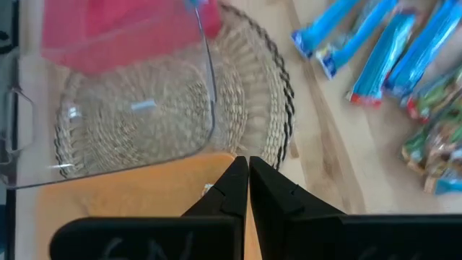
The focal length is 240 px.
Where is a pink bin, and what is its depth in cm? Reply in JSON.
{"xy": [82, 31], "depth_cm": 39.7}
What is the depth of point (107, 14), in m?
0.40
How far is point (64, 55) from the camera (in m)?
0.31
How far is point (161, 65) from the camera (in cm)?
35.4
